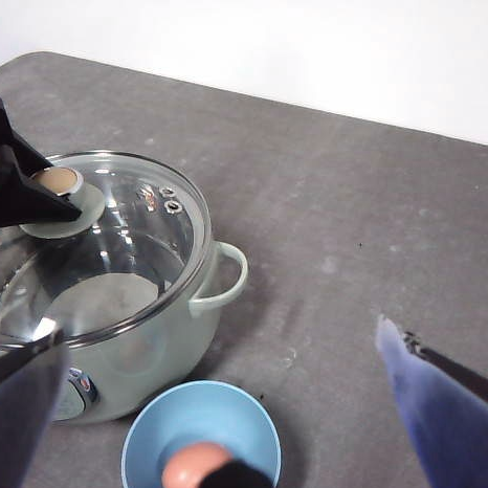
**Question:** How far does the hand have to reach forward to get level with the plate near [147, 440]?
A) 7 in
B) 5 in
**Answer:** A)

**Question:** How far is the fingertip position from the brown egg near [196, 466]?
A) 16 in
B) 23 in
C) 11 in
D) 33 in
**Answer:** C)

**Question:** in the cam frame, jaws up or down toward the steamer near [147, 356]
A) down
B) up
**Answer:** A)

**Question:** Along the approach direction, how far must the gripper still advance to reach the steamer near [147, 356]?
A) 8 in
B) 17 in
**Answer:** A)

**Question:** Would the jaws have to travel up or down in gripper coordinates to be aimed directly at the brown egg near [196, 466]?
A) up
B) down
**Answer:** B)

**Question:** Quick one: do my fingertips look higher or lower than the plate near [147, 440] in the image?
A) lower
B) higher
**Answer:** B)

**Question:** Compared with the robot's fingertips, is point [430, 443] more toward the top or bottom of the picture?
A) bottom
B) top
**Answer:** A)

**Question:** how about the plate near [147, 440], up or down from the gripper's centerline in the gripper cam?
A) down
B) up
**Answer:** A)

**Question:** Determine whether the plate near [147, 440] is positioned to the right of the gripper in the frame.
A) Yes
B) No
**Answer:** B)

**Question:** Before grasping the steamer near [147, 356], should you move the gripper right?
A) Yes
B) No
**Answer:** B)

